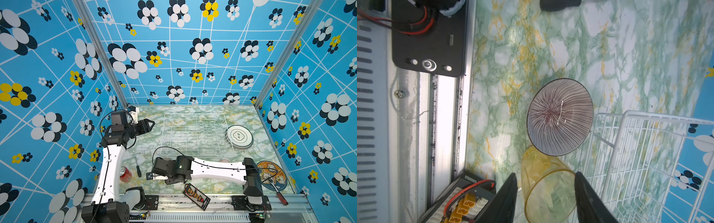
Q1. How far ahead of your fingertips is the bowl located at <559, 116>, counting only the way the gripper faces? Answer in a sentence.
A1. Along the tool axis, the bowl located at <559, 116> sits beyond the tool tip by 5.6 in.

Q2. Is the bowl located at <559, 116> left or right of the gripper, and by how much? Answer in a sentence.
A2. Measured left/right from the fingertips, the bowl located at <559, 116> sits 1.2 in to the right.

